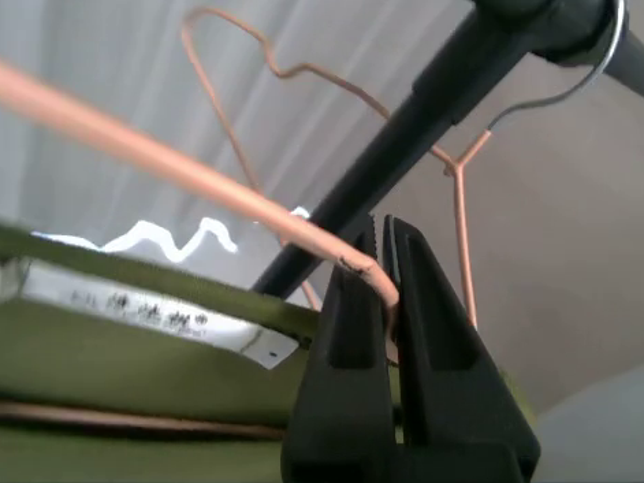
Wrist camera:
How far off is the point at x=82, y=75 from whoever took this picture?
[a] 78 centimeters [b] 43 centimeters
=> [a] 78 centimeters
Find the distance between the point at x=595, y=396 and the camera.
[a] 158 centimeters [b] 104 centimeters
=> [b] 104 centimeters
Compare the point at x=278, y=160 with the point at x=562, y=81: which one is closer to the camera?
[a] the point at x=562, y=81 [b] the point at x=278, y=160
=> [a] the point at x=562, y=81
